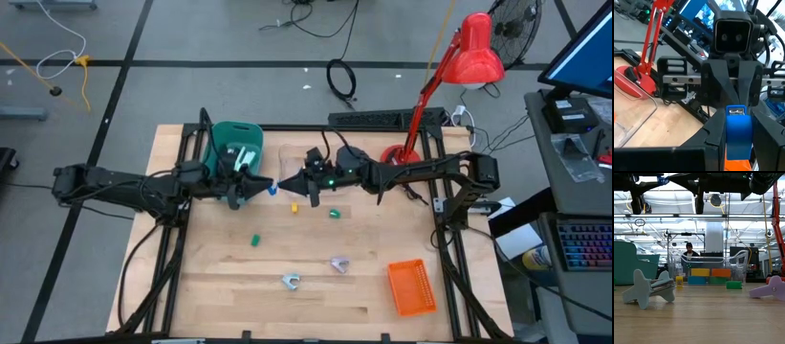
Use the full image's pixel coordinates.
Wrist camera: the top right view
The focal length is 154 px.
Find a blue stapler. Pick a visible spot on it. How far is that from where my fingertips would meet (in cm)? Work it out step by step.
Where the fingertips would meet: at (737, 114), depth ~ 11.0 cm
Blue stapler: at (738, 130), depth ~ 9.5 cm
Forward = object depth - fingertip depth = 9.5 - 11.0 = -1.5 cm
Right of the fingertips ~ -0.1 cm
Down from the fingertips ~ 0.8 cm
Total distance = sqrt(forward**2 + right**2 + down**2) = sqrt((-1.5)**2 + (-0.1)**2 + 0.8**2) = 1.7 cm
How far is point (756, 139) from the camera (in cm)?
8.6
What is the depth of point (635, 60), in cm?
64.8
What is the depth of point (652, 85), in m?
0.568
